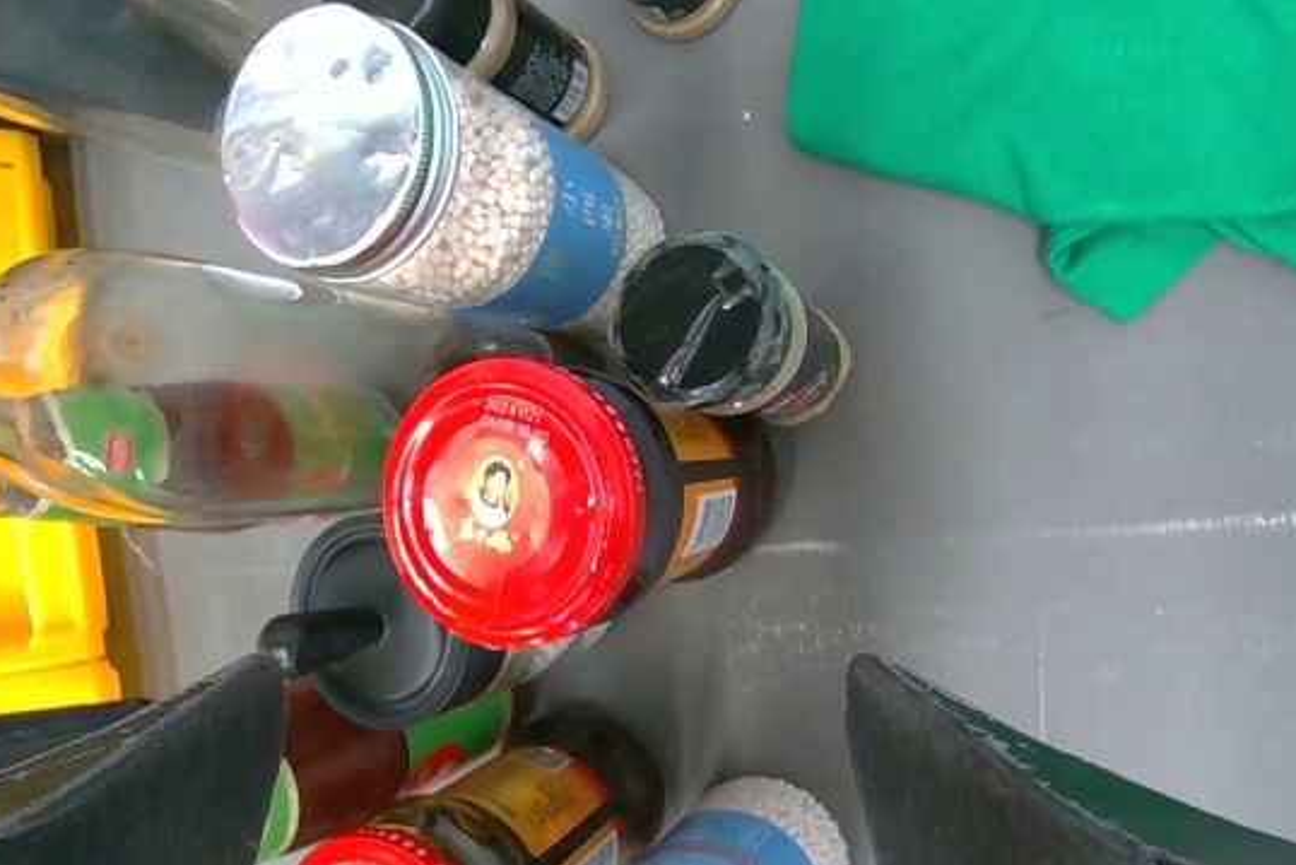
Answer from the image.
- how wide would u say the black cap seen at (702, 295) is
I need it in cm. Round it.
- Something like 4 centimetres.
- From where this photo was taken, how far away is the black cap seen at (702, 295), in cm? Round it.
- 22 centimetres, roughly.
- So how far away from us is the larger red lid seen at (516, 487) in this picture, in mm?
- Close to 210 millimetres.
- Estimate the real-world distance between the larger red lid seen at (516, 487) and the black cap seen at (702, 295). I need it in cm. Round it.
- Around 6 centimetres.
